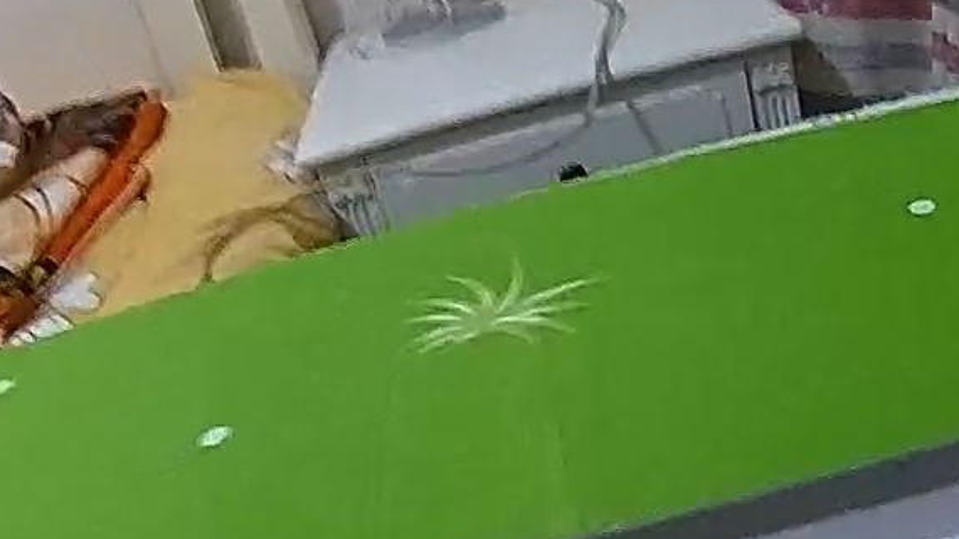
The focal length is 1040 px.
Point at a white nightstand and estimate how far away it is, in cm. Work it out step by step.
Pixel: (446, 120)
Edge pixels: (298, 147), (792, 18)
Span in pixels = √((792 - 298)² + (147 - 18)²) = 511 px
True span ≈ 52.2 cm
Depth = focal length · true span / span in pixels = 1040 · 52.2 / 511 = 106.2 cm
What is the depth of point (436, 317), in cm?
38.8
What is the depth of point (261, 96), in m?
1.21
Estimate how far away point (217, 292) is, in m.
0.45
